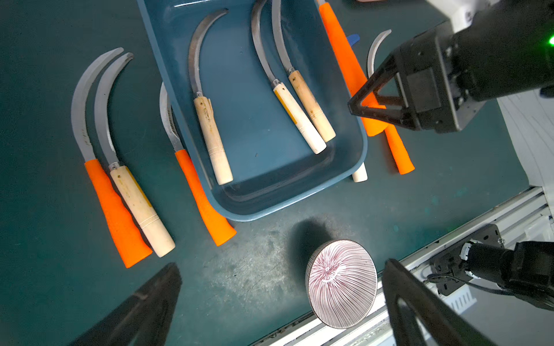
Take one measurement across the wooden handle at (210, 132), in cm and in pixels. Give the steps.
Real span ≈ 12.8 cm
Opposite edges: (200, 96), (225, 183)
Apparent span = √((225 - 200)² + (183 - 96)²) = 91 px
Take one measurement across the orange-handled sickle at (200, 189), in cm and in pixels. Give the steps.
Real span ≈ 22.0 cm
Opposite edges: (159, 103), (226, 241)
Apparent span = √((226 - 159)² + (241 - 103)²) = 153 px
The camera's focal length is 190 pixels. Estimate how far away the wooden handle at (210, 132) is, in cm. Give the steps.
Depth = focal length · real span / apparent span = 190 · 12.8 / 91 = 26.7 cm
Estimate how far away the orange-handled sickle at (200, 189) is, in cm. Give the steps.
Depth = focal length · real span / apparent span = 190 · 22.0 / 153 = 27.3 cm
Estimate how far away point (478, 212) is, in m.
0.436
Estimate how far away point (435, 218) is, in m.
0.406
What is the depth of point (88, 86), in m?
0.276
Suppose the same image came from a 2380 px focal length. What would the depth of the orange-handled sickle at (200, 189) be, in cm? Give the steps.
Depth = focal length · real span / apparent span = 2380 · 22.0 / 153 = 342.2 cm
